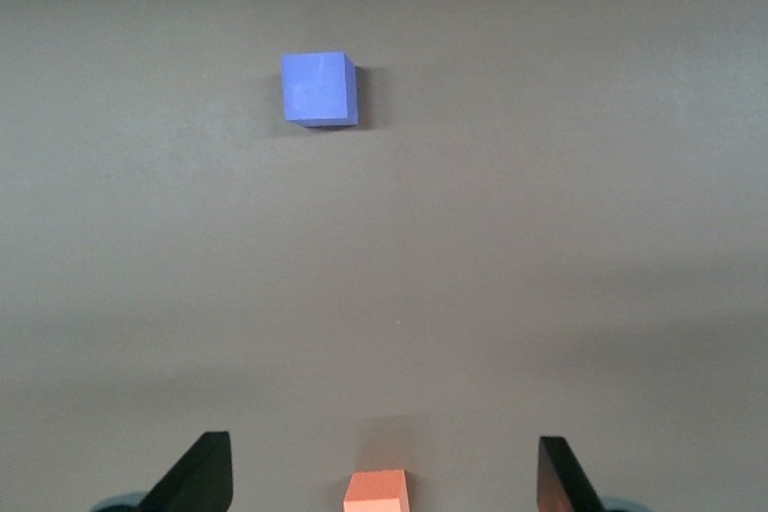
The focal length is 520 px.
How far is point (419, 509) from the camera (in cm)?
60.4
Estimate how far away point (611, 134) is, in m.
0.537
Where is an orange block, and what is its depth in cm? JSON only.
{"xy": [376, 496], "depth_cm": 55.3}
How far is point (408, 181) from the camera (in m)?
0.552
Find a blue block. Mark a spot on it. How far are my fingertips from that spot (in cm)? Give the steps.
Where the fingertips would meet: at (389, 445), depth ≈ 16.4 cm
Blue block: at (320, 81), depth ≈ 48.1 cm
Ahead = object depth - fingertip depth = 48.1 - 16.4 = 31.7 cm
Right of the fingertips ≈ -8.5 cm
Down from the fingertips ≈ -22.1 cm
Distance = √(ahead² + right² + down²) = √(31.7² + (-8.5)² + (-22.1)²) = 39.6 cm
